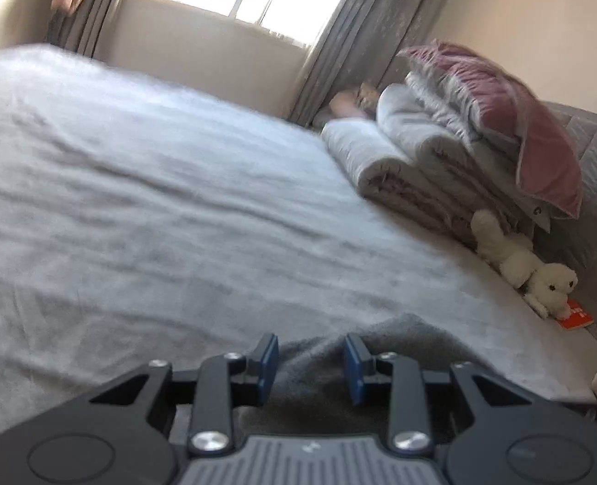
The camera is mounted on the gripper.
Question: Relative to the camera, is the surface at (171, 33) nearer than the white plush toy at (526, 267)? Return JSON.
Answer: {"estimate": false}

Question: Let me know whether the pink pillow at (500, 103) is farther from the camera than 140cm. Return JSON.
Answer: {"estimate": false}

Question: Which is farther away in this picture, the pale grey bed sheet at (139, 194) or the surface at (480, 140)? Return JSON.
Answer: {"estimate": "surface at (480, 140)"}

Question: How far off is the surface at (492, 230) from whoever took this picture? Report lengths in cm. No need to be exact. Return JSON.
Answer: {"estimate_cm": 70}

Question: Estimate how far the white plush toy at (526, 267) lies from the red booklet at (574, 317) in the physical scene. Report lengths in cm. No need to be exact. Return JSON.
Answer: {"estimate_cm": 20}

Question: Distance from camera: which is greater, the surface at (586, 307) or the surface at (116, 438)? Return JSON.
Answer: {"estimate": "surface at (586, 307)"}

